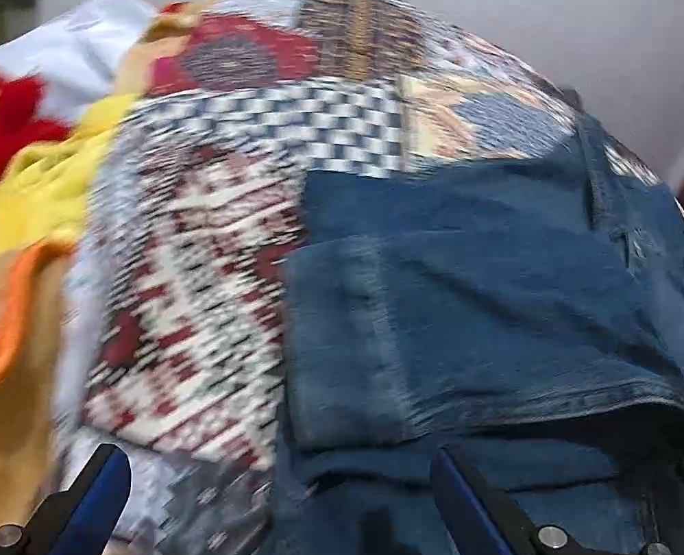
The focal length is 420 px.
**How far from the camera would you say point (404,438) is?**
16.5 cm

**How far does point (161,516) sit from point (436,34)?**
69.2 cm

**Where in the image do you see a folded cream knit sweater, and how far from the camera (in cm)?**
not found

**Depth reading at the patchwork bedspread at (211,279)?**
24.1 cm

